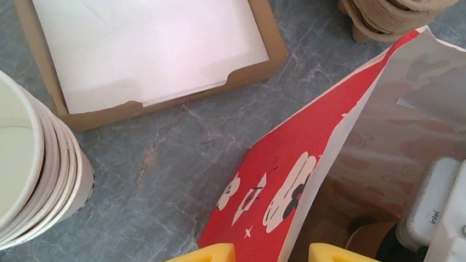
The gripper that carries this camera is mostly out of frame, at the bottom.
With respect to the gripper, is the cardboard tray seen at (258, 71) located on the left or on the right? Left for the cardboard tray seen at (258, 71).
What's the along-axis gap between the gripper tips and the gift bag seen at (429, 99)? Roughly 0.074 m.
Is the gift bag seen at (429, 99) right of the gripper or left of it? That's right.
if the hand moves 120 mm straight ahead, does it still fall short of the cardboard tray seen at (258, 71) Yes.
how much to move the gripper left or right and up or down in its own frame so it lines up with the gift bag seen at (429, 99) It's 0.071 m to the right and 0.020 m up.
